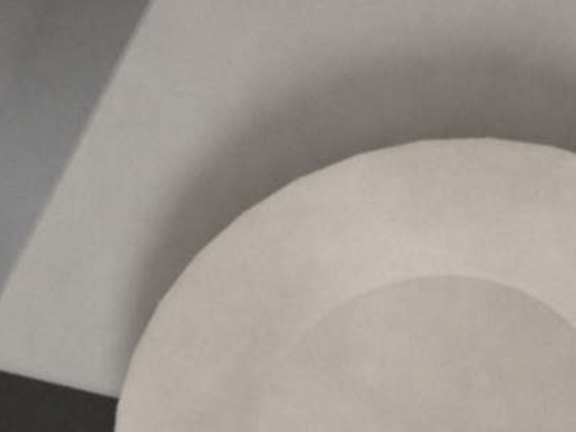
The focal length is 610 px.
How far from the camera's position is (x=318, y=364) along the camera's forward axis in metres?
0.22

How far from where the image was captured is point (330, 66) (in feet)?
0.67

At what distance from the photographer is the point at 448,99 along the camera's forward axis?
0.21 metres

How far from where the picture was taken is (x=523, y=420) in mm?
227

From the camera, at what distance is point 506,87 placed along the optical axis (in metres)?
0.21

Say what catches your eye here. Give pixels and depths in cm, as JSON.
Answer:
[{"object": "plate", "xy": [429, 358], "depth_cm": 22.1}]

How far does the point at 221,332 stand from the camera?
0.21 meters

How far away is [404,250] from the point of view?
209 millimetres
